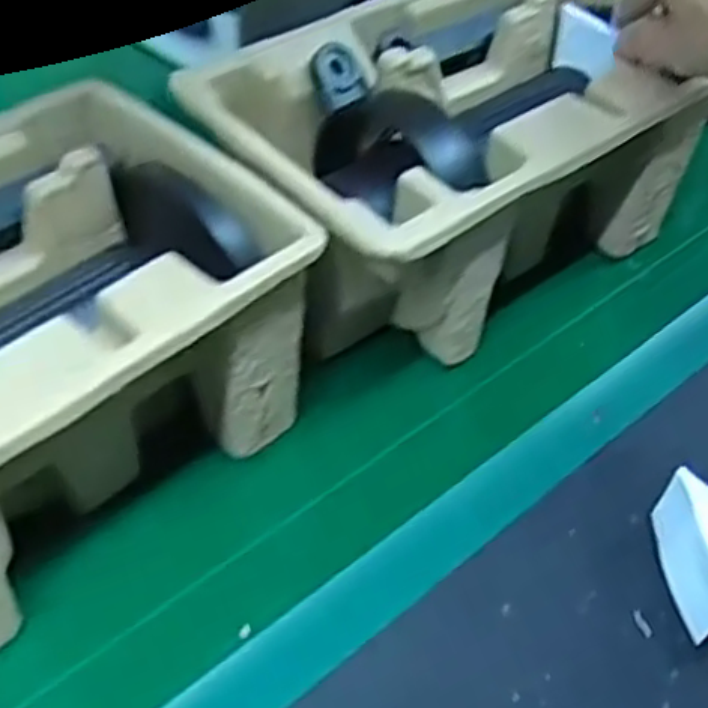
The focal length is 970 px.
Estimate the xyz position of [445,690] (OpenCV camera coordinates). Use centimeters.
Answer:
(3.2, 11.9, 33.3)

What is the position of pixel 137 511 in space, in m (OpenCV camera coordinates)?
(-0.089, 0.065, 0.402)

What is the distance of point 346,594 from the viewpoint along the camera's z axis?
0.352 m

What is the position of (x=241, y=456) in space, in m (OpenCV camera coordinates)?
(-0.048, 0.044, 0.414)

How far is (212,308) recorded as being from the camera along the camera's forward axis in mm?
328

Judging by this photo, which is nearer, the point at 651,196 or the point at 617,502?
the point at 617,502

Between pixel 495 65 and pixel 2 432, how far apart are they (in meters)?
0.310

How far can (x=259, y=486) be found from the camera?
1.363 feet

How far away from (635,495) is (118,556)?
214 mm

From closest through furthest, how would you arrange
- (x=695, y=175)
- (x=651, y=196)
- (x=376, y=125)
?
1. (x=376, y=125)
2. (x=651, y=196)
3. (x=695, y=175)

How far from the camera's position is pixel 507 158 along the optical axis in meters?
0.397

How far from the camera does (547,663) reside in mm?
342

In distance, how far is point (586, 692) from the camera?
335 mm

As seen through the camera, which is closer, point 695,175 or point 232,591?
point 232,591

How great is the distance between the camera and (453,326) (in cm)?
43.7

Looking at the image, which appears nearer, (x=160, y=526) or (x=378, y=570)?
(x=378, y=570)

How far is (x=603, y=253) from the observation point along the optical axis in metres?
0.510

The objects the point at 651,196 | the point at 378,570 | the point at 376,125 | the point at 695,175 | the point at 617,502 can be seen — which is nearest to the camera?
the point at 378,570

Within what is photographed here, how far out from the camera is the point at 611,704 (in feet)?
1.087

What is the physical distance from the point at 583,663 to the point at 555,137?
20.9 centimetres

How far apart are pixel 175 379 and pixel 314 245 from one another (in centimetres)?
8.6

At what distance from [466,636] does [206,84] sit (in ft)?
0.806

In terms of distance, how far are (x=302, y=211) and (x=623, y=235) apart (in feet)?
0.676
